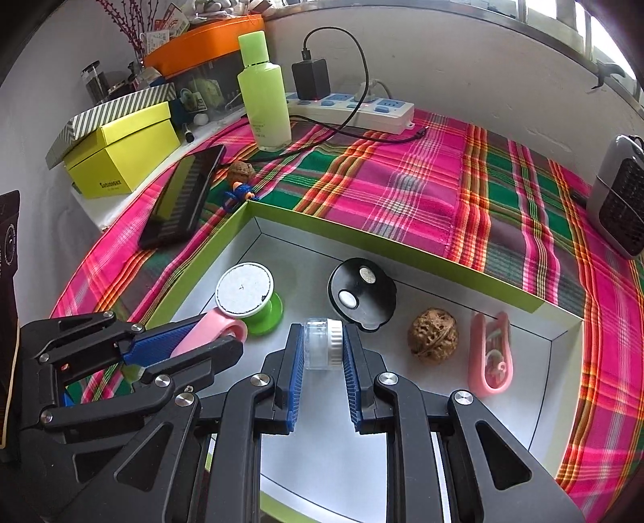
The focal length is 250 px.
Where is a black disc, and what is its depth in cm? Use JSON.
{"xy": [361, 296], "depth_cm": 13.0}
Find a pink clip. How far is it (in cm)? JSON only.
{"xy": [490, 354], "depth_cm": 10.4}
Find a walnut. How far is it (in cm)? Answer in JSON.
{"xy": [433, 336], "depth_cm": 10.9}
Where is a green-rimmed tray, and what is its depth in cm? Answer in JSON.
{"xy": [387, 241], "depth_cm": 13.2}
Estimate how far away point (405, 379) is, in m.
0.076
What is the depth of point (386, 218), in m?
0.186
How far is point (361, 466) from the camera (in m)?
0.097
